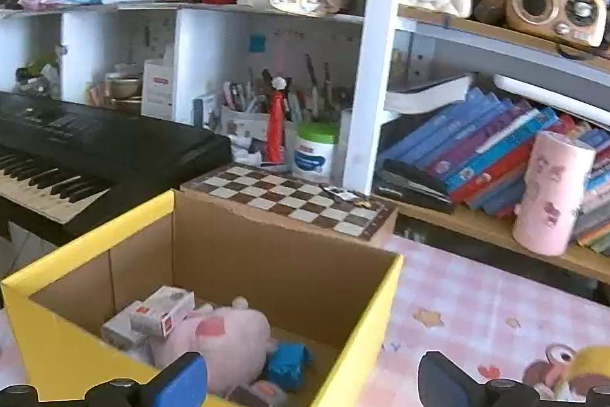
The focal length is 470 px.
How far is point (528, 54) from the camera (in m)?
0.618
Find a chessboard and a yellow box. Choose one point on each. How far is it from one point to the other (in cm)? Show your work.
Chessboard: at (350, 214), depth ≈ 62.9 cm
Yellow box: at (325, 291), depth ≈ 42.3 cm
Difference across the image ≈ 9.3 cm
Depth difference = 62.9 - 42.3 = 20.6 cm
Total distance = sqrt(difference across the image^2 + depth difference^2) = sqrt(9.3^2 + 20.6^2) = 22.6 cm
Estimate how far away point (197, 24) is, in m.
0.838
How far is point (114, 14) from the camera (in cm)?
104.8
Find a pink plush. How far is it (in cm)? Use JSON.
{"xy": [234, 342], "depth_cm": 33.9}
